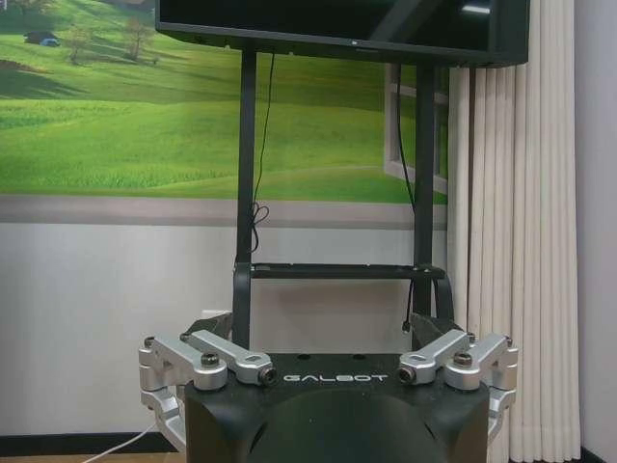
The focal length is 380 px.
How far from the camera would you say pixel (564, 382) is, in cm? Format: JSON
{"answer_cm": 110.1}
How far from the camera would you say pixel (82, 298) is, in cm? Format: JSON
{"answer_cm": 112.9}
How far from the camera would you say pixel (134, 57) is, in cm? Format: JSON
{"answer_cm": 113.4}
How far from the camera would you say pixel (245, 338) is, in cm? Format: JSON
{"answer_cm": 89.2}
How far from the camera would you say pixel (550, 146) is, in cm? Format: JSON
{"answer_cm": 110.0}
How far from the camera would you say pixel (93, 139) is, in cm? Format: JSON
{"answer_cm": 112.6}
